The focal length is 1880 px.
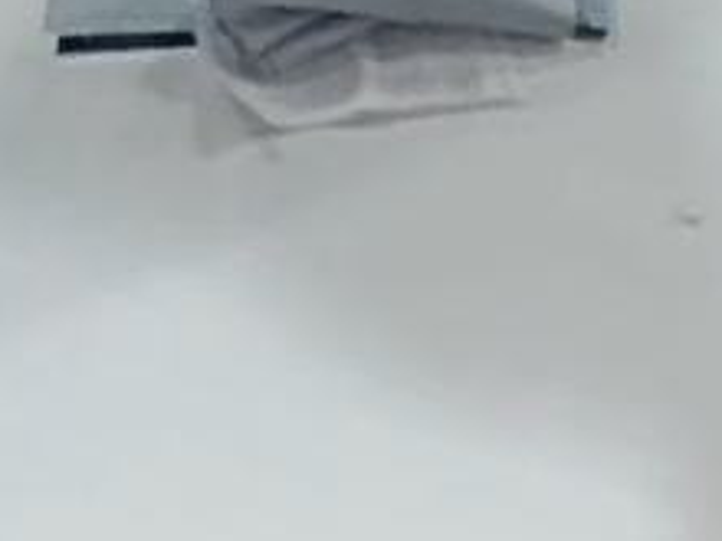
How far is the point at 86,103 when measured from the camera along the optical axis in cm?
94.5

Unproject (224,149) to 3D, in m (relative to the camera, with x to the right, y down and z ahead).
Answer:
(-0.067, -0.060, 0.925)

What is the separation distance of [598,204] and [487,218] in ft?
0.176

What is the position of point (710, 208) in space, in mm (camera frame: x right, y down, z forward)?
(167, -30, 902)

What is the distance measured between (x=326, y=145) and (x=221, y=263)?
9.3 centimetres

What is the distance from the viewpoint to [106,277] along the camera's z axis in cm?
87.8

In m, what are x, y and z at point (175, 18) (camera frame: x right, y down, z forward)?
(-0.099, -0.134, 0.996)

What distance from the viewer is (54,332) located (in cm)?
86.2

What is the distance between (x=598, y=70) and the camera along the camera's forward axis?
3.211ft

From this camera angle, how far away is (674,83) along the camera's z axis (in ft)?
3.190

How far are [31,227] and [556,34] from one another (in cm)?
29.9

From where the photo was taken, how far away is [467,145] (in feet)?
3.107

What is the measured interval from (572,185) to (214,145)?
176 mm

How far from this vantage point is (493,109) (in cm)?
96.7

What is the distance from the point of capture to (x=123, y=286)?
0.875m

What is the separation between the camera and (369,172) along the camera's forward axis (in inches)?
36.61

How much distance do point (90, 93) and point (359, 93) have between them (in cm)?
13.7

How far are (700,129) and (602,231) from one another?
93mm
